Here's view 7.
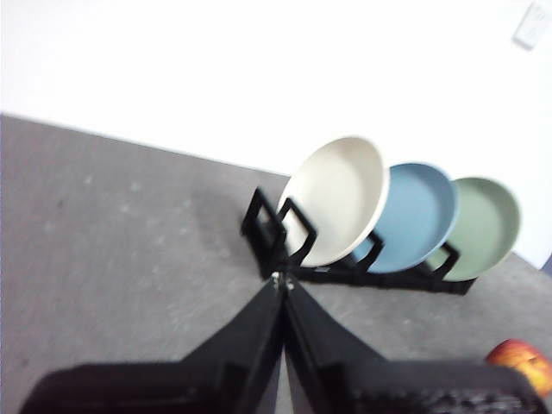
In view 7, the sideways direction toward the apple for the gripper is right.
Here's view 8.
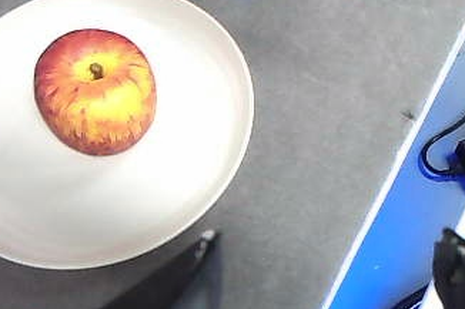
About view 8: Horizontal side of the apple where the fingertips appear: right
